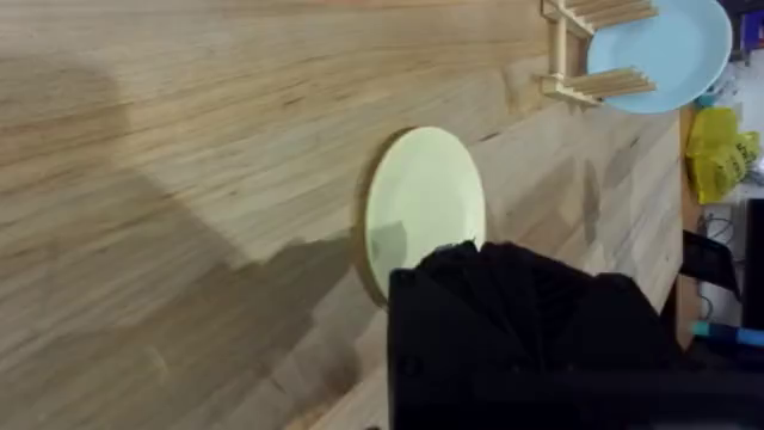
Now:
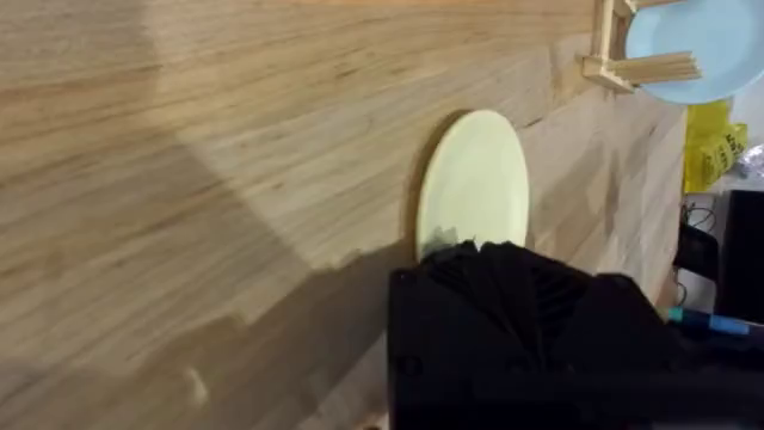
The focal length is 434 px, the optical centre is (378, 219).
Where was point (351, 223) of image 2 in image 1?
[303, 224]
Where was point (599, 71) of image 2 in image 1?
[556, 88]
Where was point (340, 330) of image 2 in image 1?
[297, 314]
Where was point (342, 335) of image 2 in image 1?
[299, 319]
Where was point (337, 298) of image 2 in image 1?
[292, 286]
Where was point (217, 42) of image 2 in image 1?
[179, 83]
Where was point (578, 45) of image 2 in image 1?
[533, 66]
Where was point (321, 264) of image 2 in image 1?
[276, 257]
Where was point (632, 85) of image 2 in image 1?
[596, 99]
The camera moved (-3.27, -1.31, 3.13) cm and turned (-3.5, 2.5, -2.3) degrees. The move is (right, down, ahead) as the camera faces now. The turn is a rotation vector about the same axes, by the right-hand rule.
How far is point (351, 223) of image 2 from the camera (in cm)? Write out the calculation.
Match in image 1: (303, 224)
Lens distortion: small
Without the rotation = (303, 224) rotated by (3.5, -2.5, 2.3) degrees = (284, 194)
Shift in x = 284 - 351 = -67 px
Pixels from centre = 284 - 378 = -94 px
Depth = (focal length * move right - pixels from centre * move ahead) / shift = (434 * (-3.27) - (-94) * 3.13) / (-67) = (-1419.18 - (-294.22)) / (-67) = -1124.96 / (-67) = 16.8 cm
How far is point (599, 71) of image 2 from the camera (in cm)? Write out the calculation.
Match in image 1: (556, 88)
Lens distortion: small
Without the rotation = (556, 88) rotated by (3.5, -2.5, 2.3) degrees = (543, 68)
Shift in x = 543 - 599 = -56 px
Pixels from centre = 543 - 378 = 165 px
Depth = (focal length * move right - pixels from centre * move ahead) / shift = (434 * (-3.27) - 165 * 3.13) / (-56) = (-1419.18 - 516.45) / (-56) = -1935.63 / (-56) = 34.6 cm
